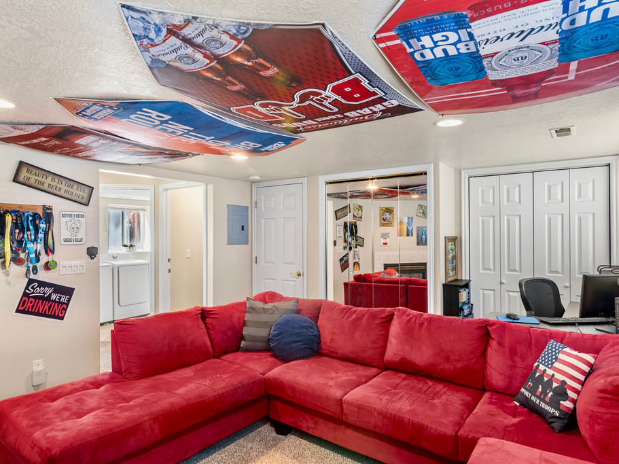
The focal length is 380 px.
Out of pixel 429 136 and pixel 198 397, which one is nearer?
pixel 198 397

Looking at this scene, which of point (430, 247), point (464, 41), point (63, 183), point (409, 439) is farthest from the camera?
point (430, 247)

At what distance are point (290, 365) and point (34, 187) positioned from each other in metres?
2.63

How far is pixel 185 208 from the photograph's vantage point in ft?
18.7

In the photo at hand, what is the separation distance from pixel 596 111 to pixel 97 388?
362 centimetres

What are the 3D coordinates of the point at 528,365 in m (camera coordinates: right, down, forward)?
(1.28, 0.78, 2.23)

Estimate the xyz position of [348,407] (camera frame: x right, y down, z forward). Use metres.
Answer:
(0.24, 1.06, 2.28)

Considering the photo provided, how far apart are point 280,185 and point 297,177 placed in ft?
1.05

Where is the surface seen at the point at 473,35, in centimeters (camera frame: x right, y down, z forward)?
(60, -72, 140)

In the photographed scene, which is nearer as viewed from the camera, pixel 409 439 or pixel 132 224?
pixel 409 439

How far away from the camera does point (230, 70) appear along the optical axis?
1653mm

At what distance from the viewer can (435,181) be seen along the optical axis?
13.6ft

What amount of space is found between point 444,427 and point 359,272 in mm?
2841

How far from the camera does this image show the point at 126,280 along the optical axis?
5.73 m

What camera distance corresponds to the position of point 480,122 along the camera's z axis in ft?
8.40

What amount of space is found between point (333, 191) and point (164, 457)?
3.52m

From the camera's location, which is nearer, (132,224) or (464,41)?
(464,41)

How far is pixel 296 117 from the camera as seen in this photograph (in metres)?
2.36

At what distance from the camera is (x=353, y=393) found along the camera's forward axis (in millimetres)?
2351

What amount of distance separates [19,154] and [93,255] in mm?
1054

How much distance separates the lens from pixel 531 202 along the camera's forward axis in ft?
14.0

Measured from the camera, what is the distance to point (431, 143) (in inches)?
125

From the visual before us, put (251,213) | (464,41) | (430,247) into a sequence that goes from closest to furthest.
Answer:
(464,41) → (430,247) → (251,213)
